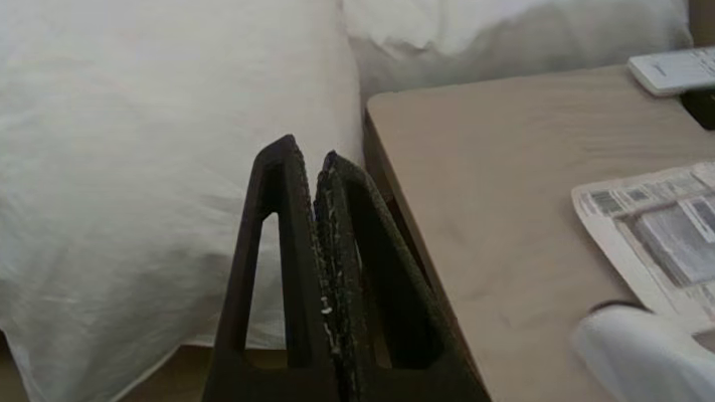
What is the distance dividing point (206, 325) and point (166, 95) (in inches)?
9.28

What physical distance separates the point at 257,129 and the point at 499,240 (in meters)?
0.204

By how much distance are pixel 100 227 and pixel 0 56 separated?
0.161m

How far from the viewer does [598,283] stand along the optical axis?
48.3 centimetres

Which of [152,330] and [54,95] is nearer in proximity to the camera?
[54,95]

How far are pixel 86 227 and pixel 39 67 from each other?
0.135 meters

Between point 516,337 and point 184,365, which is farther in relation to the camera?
point 184,365

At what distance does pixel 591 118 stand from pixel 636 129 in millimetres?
37

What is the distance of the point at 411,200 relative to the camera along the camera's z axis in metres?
0.529

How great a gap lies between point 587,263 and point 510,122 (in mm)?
164

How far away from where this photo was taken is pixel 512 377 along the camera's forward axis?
0.428 m

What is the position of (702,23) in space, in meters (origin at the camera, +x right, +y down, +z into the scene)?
(0.390, -0.203, 0.807)

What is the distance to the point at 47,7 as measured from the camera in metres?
0.504

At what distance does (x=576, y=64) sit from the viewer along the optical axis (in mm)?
704

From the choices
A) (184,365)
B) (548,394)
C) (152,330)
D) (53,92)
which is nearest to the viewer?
(548,394)

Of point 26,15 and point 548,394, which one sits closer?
point 548,394

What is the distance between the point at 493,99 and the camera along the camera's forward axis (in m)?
0.630

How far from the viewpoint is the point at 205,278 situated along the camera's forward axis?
551mm

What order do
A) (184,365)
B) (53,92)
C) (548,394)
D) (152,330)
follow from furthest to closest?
(184,365), (152,330), (53,92), (548,394)

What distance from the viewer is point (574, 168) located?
569 millimetres

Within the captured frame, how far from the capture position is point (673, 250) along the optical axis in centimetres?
49.1

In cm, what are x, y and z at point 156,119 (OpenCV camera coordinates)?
(-16.0, -6.5, 50.5)

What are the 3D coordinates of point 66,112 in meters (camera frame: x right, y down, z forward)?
(-0.233, -0.072, 0.501)
